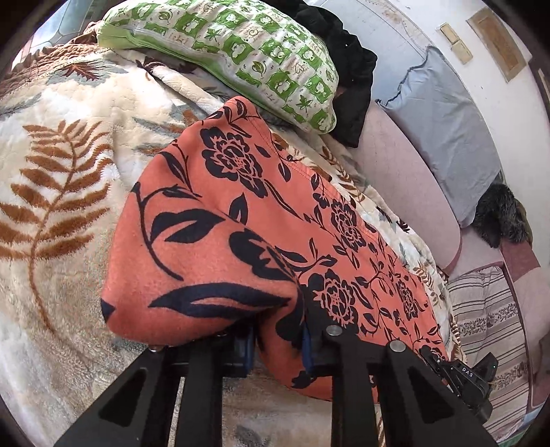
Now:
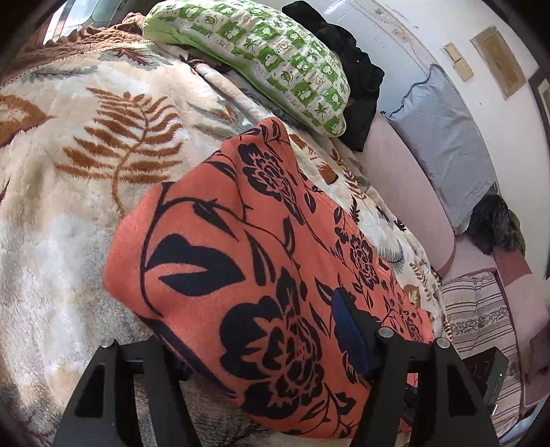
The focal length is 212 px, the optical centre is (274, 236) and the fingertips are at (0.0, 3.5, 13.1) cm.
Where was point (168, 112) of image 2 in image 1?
[98, 143]
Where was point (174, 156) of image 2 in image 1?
[101, 202]
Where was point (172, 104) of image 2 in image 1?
[105, 130]
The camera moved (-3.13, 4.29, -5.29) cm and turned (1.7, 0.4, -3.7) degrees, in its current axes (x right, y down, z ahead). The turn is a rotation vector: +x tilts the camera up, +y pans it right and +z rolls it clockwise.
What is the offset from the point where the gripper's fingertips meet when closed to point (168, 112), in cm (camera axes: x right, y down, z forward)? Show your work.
Same point in image 1: (98, 143)
Lens distortion: too large to triangulate
Estimated depth ≈ 17.2 cm
Right of the camera ≈ -11.0 cm
Down from the camera ≈ -12.9 cm
Offset = (right, down, depth) - fingertips = (-11.0, -12.9, 17.2) - (0.0, 3.5, 13.1) = (-11.0, -16.4, 4.1) cm
Is that point where the fingertips would close? no
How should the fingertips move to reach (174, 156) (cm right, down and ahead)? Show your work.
Same point in image 1: (101, 202)
Lens distortion: too large to triangulate
Estimated depth ≈ 15.8 cm
Right of the camera ≈ -8.6 cm
Down from the camera ≈ -6.9 cm
Offset = (right, down, depth) - fingertips = (-8.6, -6.9, 15.8) - (0.0, 3.5, 13.1) = (-8.6, -10.4, 2.7) cm
Is that point where the fingertips would close? no
